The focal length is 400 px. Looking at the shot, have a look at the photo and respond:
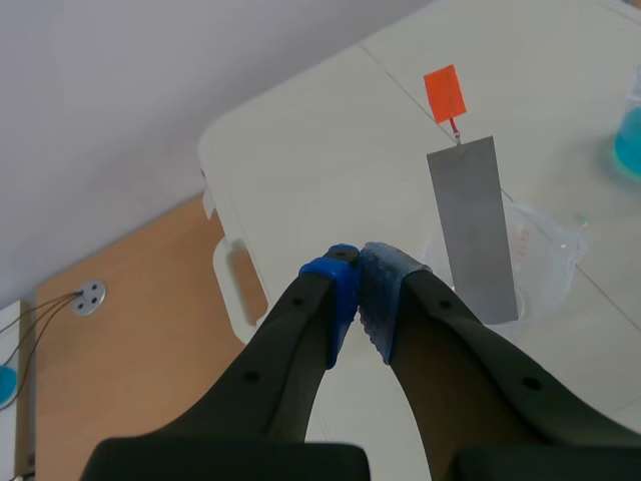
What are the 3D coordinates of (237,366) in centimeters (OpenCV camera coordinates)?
(-1.4, 1.9, 6.2)

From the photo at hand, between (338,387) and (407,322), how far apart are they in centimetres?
26.1

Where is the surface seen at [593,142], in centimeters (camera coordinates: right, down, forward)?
(26.7, -10.5, 38.5)

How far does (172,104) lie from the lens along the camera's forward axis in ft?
2.207

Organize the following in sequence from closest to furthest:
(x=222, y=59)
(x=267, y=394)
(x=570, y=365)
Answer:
(x=267, y=394) < (x=570, y=365) < (x=222, y=59)

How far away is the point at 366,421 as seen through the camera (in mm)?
311

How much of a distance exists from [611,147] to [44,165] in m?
0.800

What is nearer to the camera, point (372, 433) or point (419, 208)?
point (372, 433)

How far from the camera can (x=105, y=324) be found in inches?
28.39

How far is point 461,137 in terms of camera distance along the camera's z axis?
432mm

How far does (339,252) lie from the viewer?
4.22 inches

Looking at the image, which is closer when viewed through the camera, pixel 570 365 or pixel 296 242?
pixel 570 365

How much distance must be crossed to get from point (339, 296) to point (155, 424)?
625 mm

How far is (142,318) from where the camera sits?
2.316 feet

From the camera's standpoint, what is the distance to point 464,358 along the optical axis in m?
0.066

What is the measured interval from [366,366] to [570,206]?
0.776 ft

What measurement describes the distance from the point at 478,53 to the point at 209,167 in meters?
0.371

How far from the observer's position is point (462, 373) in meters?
0.066

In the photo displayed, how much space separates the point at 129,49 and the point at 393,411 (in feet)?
2.015

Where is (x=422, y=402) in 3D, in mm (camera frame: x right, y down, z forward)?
(21, 32, 82)

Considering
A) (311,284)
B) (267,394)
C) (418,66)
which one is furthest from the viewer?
(418,66)

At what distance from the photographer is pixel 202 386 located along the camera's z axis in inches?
24.15

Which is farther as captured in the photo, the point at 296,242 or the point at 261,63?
the point at 261,63
